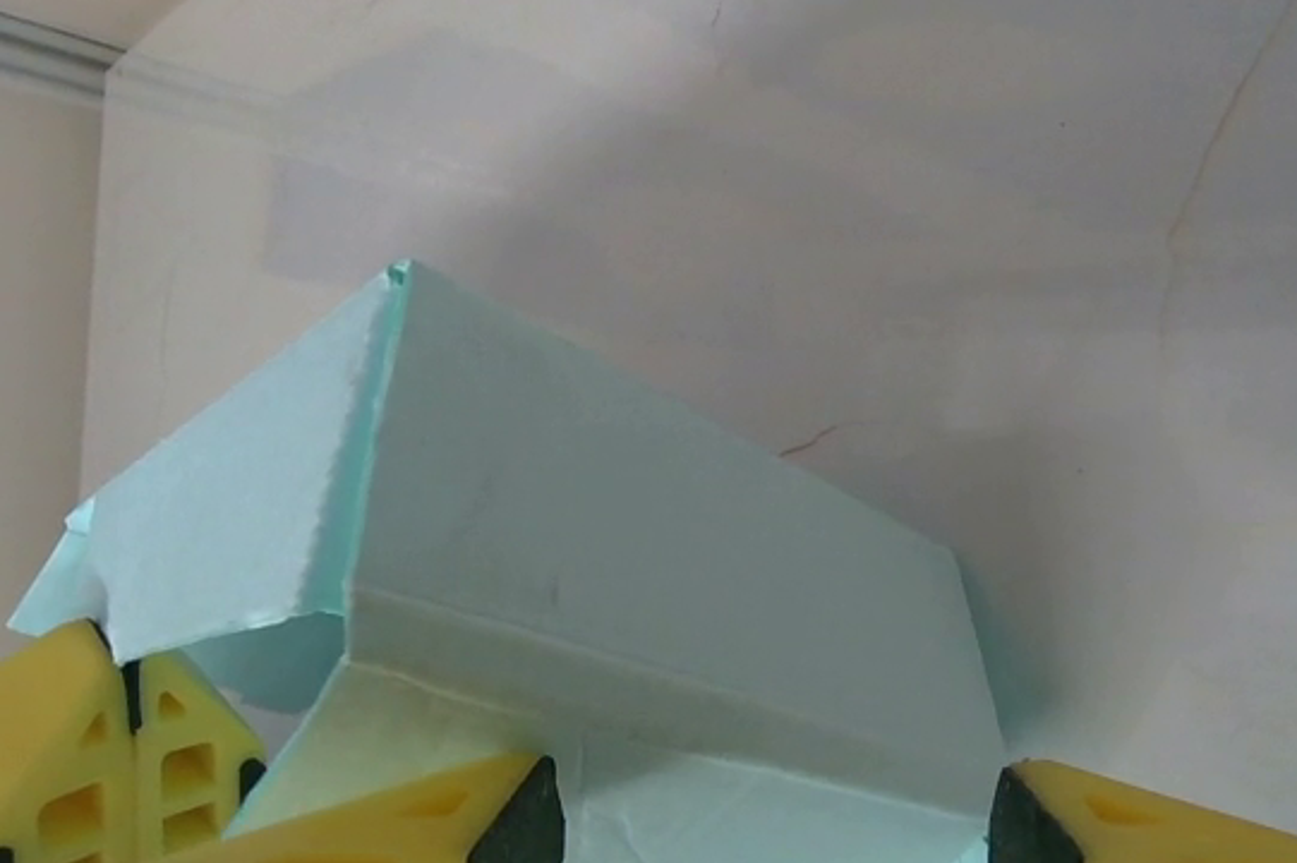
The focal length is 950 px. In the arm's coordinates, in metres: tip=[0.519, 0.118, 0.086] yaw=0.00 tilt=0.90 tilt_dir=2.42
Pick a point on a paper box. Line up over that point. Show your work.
Paper box: pixel (646, 586)
Spot straight below the gripper: (1081, 715)
Gap right in the picture ~ -0.015 m
Gap up in the picture ~ 0.021 m
Picture right, in the arm's axes = (cos(yaw), sin(yaw)) = (cos(0.00), sin(0.00)) = (1.000, 0.000)
Picture up, in the arm's axes = (-sin(yaw), cos(yaw)) = (0.000, 1.000)
Move = gap right * picture right + gap up * picture up = -0.015 * (1.000, 0.000) + 0.021 * (0.000, 1.000) = (-0.015, 0.021) m
New position = tip + move = (0.519, 0.118) + (-0.015, 0.021) = (0.504, 0.139) m
Length of the move = sqrt((-0.015)**2 + 0.021**2) = 0.026 m
Lined up already (within 0.02 m)? 0.026 >= 0.02, so no
